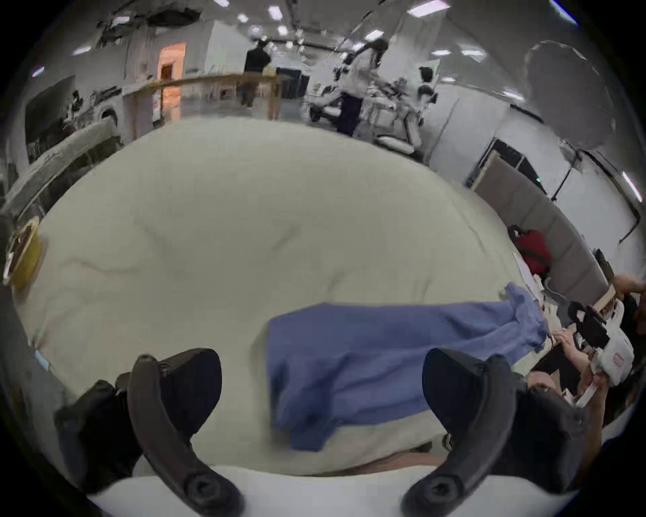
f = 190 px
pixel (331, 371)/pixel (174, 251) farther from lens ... pixel (174, 251)
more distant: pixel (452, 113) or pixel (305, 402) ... pixel (452, 113)
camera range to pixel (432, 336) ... 22.2 centimetres
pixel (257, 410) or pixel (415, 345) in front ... pixel (257, 410)
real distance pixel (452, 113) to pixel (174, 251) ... 389.3 centimetres
